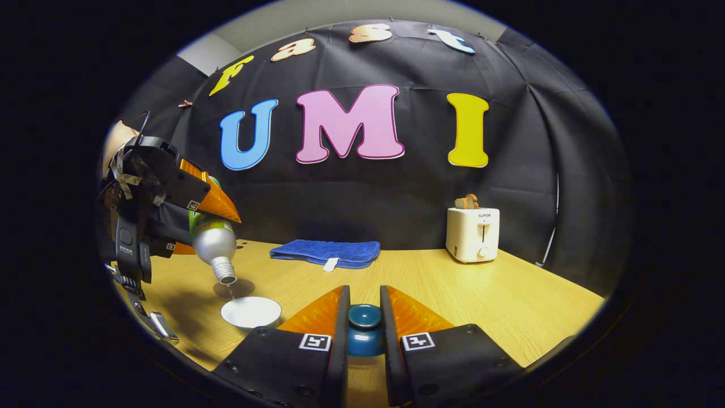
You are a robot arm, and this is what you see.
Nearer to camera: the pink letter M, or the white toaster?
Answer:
the white toaster
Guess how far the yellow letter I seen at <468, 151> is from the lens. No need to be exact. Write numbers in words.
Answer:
five hundred forty-seven millimetres
